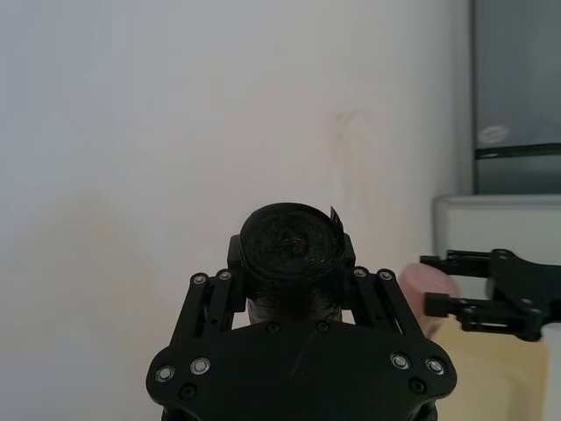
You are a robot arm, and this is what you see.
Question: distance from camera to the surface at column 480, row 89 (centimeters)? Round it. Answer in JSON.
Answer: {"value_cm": 109}

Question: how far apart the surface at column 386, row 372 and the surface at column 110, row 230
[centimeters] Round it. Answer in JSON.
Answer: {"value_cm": 26}

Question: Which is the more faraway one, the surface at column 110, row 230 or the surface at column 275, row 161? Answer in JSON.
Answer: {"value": "surface at column 275, row 161"}

